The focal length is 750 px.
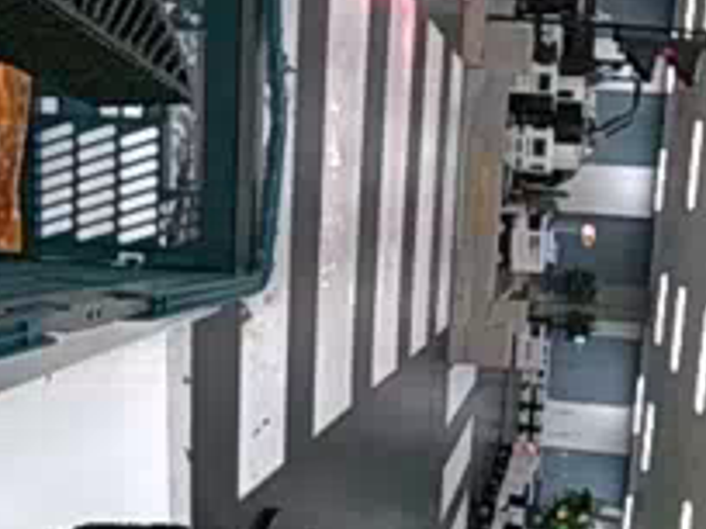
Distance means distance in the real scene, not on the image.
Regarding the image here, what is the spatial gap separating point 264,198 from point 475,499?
970.2 cm

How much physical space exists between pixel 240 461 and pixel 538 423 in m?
11.204

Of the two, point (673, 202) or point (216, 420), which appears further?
point (673, 202)

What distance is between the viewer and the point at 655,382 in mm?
11654

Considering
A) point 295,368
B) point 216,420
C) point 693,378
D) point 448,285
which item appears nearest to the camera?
point 216,420

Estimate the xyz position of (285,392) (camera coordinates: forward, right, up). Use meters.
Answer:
(2.972, -0.250, -0.502)

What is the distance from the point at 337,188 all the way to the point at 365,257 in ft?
1.878

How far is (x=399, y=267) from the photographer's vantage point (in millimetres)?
4669

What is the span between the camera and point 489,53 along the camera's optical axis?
21.308 feet

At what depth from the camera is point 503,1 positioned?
21.423 feet

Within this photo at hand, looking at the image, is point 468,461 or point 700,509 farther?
point 468,461

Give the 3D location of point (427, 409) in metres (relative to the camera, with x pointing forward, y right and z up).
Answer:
(5.875, 0.600, -1.153)

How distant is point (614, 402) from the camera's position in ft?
41.782

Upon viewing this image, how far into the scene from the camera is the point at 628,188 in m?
12.711

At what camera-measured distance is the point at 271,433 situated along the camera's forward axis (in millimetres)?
2870

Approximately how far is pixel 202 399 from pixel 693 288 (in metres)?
8.186

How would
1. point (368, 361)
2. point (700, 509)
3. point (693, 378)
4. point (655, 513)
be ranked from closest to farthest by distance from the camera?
point (368, 361), point (700, 509), point (693, 378), point (655, 513)

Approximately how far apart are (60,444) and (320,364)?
110.86 inches

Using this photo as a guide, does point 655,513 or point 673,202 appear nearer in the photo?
point 655,513

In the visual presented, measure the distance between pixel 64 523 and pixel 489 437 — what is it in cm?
1092.9

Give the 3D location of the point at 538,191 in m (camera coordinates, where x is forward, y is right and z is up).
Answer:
(10.014, 2.524, 0.988)

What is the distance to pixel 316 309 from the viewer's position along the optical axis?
128.13 inches

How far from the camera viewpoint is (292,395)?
10.021 ft
